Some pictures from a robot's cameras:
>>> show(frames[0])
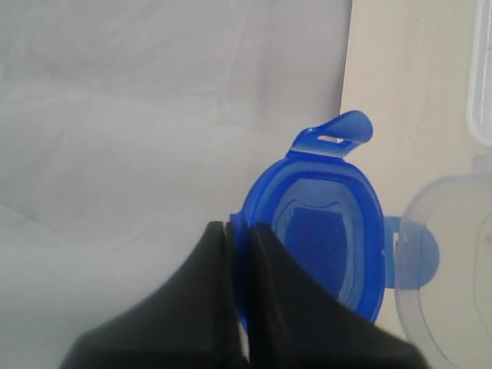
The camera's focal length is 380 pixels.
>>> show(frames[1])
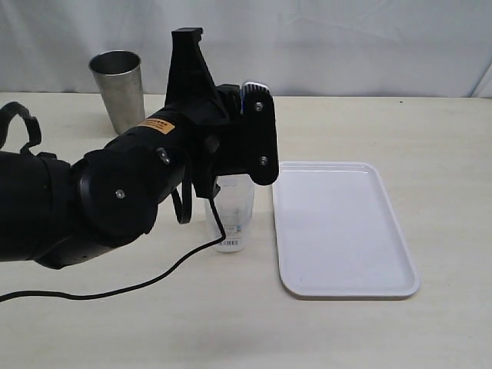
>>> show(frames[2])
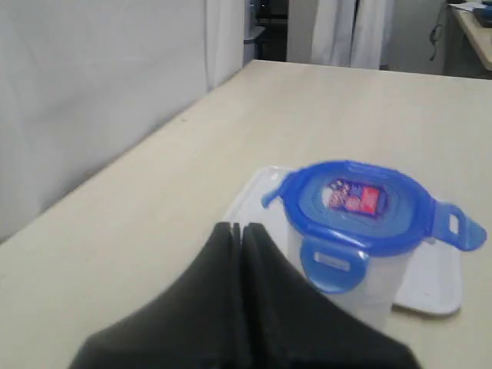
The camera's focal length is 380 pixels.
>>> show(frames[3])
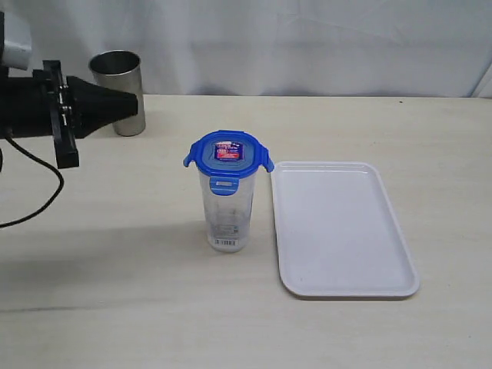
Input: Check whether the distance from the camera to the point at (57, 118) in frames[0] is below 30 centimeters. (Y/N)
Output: N
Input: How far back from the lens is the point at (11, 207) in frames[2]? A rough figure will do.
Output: The depth is 46 centimeters.
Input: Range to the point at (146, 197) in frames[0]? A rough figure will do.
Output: I'd say 50 centimeters.
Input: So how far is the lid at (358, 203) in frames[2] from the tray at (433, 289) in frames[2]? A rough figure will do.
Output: Looks like 22 centimeters.
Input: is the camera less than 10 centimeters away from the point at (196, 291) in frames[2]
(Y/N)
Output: Y
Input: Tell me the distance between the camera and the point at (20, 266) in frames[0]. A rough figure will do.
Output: The depth is 46 centimeters.
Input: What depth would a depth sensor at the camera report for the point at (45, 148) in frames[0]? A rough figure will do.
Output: Estimated at 47 centimeters.
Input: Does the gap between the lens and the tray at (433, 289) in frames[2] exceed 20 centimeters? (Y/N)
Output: Y
